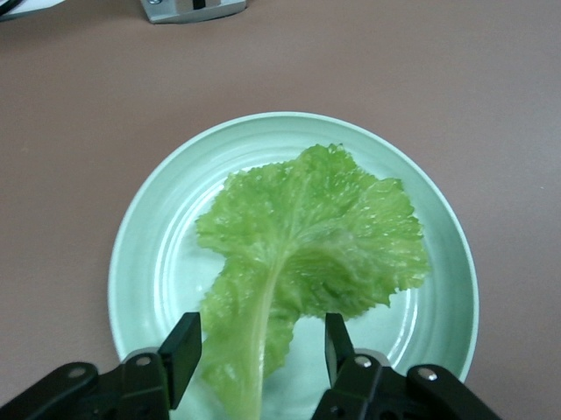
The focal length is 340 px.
Move the jaws to point at the lettuce: how far each way? [centimetres]
right 3.0, then up 4.7
Robot self-check: advance 1 centimeter in gripper direction; still short of the lettuce? True or false?
True.
